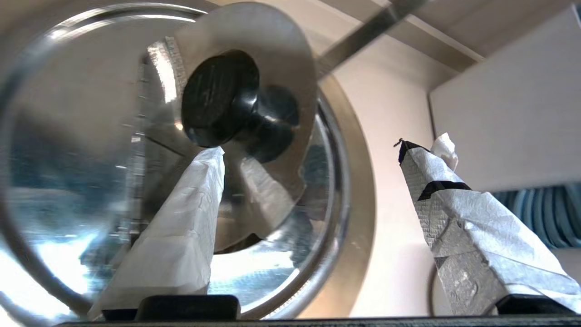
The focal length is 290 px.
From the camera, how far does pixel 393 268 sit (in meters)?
0.281

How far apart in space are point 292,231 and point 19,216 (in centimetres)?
16.3

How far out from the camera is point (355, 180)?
27.5 centimetres

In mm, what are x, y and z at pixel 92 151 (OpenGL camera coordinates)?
(-106, 7, -155)

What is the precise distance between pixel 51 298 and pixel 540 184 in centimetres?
37.3

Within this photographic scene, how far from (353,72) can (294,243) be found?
0.188 meters

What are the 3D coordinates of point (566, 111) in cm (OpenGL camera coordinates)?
(24.0, 4.7, -25.4)

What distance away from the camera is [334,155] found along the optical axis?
0.269 meters

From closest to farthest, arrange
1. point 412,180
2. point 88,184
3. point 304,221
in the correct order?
point 412,180 < point 88,184 < point 304,221

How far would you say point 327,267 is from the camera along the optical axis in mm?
240

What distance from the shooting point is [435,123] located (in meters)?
0.363

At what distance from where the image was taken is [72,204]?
147 mm

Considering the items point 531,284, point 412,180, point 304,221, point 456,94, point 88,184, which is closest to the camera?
point 531,284

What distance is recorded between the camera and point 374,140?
11.88 inches

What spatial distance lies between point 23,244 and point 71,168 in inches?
1.55

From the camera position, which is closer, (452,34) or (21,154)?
(21,154)

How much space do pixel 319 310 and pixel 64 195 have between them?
0.186 m

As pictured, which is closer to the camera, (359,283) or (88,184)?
(88,184)

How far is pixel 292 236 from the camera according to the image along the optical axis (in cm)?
23.0

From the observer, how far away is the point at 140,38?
19.5 centimetres

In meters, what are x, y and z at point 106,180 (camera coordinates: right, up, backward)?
(-0.099, -0.009, -0.155)

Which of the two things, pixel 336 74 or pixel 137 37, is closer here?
pixel 137 37

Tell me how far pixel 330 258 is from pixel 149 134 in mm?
167
